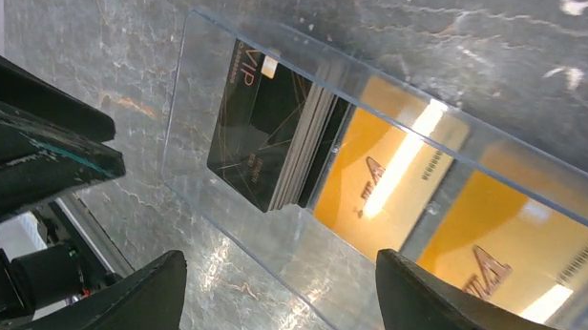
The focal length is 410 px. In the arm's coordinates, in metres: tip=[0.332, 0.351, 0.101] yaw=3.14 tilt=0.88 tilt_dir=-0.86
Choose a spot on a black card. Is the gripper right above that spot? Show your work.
Black card: pixel (264, 96)
Going straight down, the gripper lands at: (385, 209)
Error right in the picture ≈ -0.056 m
Error up in the picture ≈ 0.057 m
Picture right, in the arm's axes = (cos(yaw), sin(yaw)) = (cos(3.14), sin(3.14)) = (-1.000, 0.002)
Picture up, in the arm's axes = (-sin(yaw), cos(yaw)) = (-0.002, -1.000)
Move = error right × picture right + error up × picture up = -0.056 × (-1.000, 0.002) + 0.057 × (-0.002, -1.000) = (0.056, -0.057) m
Goal = tip + move = (0.332, 0.351) + (0.056, -0.057) = (0.388, 0.294) m
Length of the move = √(0.056² + (-0.057)²) = 0.080 m
Lined up (within 0.02 m)? 0.080 ≥ 0.02, so no
